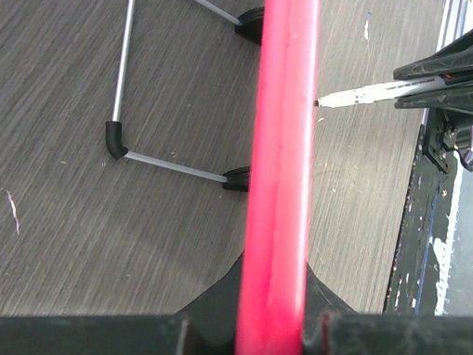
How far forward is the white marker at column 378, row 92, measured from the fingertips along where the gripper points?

110 mm

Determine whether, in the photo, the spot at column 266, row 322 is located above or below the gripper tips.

Below

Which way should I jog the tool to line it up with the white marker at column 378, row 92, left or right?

Right

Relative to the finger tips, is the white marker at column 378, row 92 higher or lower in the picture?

Higher

